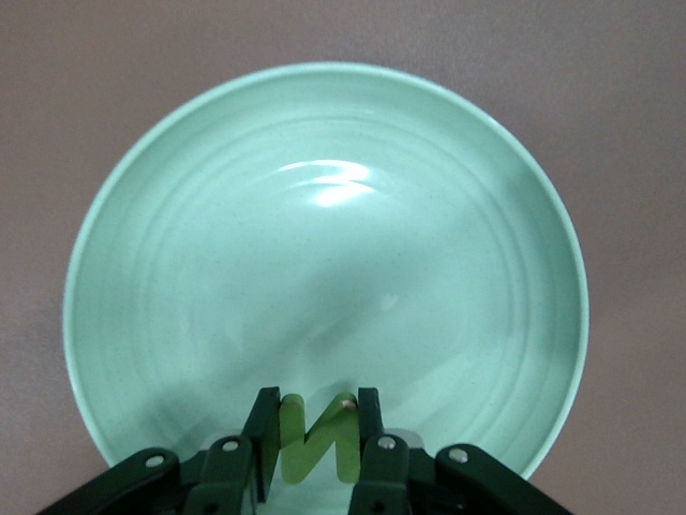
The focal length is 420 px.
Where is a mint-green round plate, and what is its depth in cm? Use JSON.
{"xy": [325, 230], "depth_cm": 17.2}
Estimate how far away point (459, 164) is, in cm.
16.6
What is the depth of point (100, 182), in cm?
17.0
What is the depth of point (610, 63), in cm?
17.3
